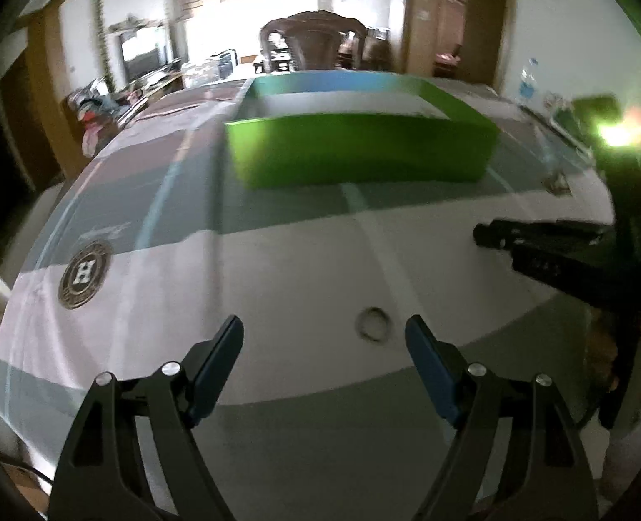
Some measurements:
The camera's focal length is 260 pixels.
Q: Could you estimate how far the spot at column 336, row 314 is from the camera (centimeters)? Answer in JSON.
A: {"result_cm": 16}
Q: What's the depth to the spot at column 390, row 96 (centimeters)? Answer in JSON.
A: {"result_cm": 34}
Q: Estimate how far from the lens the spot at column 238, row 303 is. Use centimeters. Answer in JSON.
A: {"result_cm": 16}
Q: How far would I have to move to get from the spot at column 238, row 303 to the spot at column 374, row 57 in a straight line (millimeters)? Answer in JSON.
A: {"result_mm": 2817}
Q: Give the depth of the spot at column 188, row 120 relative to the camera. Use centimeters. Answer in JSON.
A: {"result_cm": 38}
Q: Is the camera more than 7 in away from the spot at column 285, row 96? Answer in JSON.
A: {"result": true}
